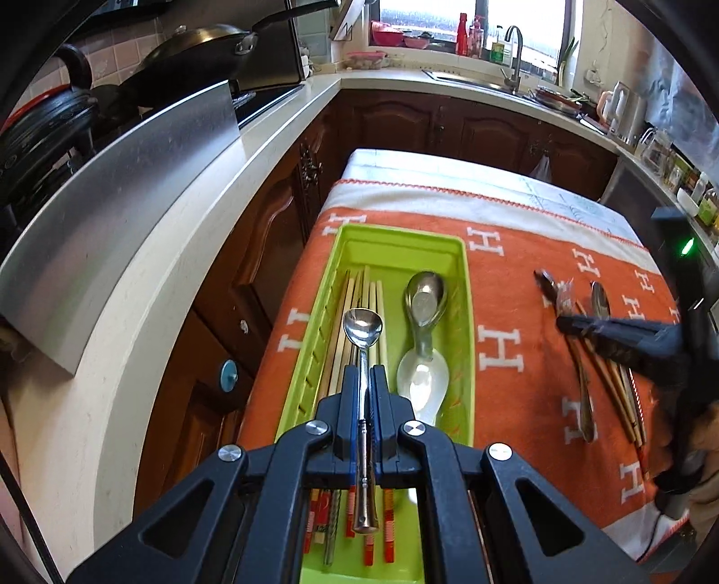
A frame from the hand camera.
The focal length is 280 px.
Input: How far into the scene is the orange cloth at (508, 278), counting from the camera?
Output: 0.274 meters
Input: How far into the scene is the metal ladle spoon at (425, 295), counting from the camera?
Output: 0.244 meters
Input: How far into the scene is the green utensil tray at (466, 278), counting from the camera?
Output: 0.212 meters
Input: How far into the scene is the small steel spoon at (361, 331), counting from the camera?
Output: 0.154 meters
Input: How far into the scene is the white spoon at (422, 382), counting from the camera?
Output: 0.200 meters
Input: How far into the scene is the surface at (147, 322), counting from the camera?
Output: 0.135 meters
